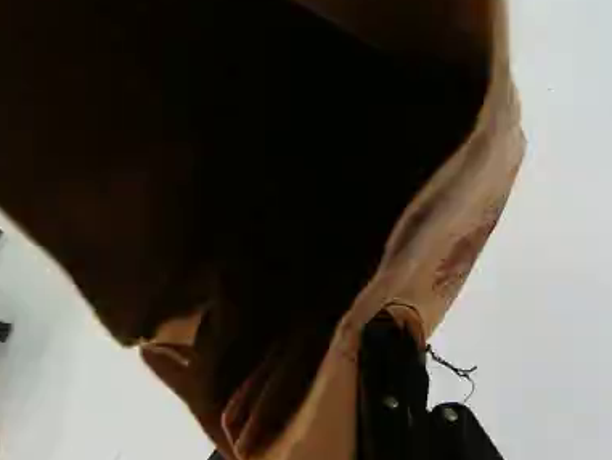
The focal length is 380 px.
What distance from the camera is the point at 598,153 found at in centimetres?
95.5

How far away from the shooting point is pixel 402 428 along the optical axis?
115 mm

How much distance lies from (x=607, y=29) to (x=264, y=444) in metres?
1.520

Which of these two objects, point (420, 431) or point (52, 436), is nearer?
point (420, 431)

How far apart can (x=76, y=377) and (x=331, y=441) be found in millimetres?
1227

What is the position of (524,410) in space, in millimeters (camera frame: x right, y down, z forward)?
(487, 403, 784)

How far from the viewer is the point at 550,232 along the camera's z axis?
913mm

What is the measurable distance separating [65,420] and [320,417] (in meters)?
1.227

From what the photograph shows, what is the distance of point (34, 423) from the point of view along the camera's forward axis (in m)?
1.096

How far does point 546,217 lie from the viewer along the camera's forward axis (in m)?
0.929

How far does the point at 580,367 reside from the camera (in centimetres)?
78.3

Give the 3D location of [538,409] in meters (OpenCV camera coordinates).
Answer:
(0.517, 0.398, 0.777)

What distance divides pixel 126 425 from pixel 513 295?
3.380 ft

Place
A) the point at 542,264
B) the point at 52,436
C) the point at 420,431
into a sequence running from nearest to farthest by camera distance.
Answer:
the point at 420,431 < the point at 542,264 < the point at 52,436

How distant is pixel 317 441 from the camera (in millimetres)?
113

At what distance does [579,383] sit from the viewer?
0.772m

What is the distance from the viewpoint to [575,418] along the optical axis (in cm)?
74.9

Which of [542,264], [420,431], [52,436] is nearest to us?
[420,431]

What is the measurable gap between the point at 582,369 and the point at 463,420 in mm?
917

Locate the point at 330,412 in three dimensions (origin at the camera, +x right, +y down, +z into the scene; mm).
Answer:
(8, 58, 121)

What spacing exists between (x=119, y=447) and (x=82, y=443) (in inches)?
4.20
